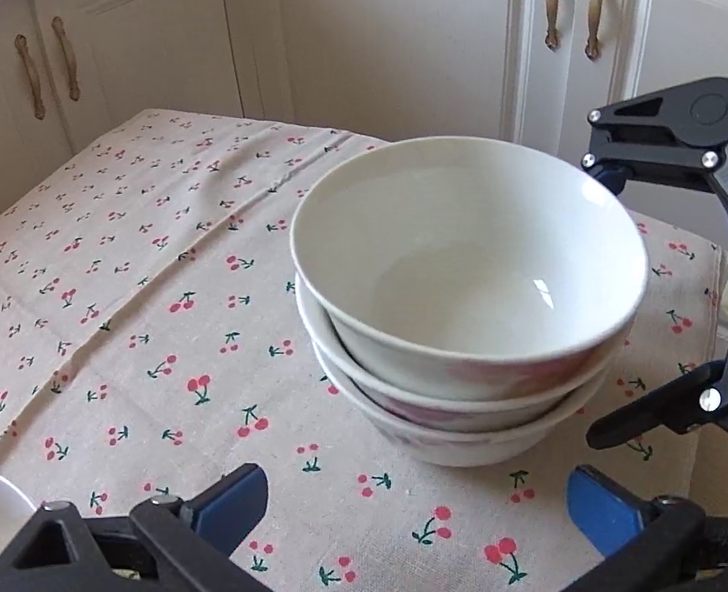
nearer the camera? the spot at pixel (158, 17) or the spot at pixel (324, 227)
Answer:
the spot at pixel (324, 227)
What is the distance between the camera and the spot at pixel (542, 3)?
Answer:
roughly 55.5cm
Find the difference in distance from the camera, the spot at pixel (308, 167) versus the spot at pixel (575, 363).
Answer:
roughly 25.1cm
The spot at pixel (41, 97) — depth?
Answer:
roughly 59.2cm
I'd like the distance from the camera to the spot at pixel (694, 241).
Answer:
roughly 27.1cm
